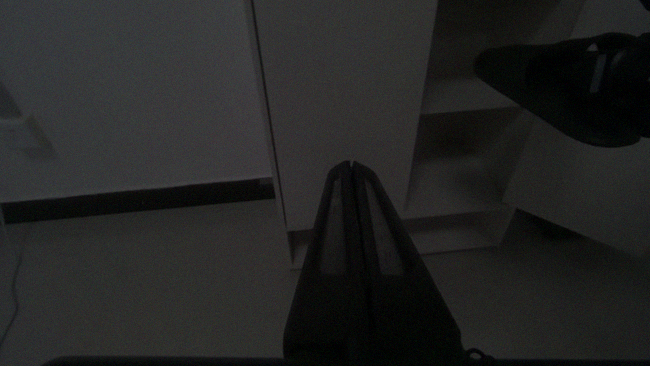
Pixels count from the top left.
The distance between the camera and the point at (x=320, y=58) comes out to 40.1 cm.
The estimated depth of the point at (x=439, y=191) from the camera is 65.3 cm.
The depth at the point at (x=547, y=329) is 56.8 cm.
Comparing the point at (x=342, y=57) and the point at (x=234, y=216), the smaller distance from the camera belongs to the point at (x=342, y=57).
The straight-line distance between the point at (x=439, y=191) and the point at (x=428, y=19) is 35.2 cm.
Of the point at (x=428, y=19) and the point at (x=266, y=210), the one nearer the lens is the point at (x=428, y=19).
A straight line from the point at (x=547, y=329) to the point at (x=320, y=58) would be 59.1 cm long.
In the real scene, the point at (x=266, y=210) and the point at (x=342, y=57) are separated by 44.9 cm, point to point.
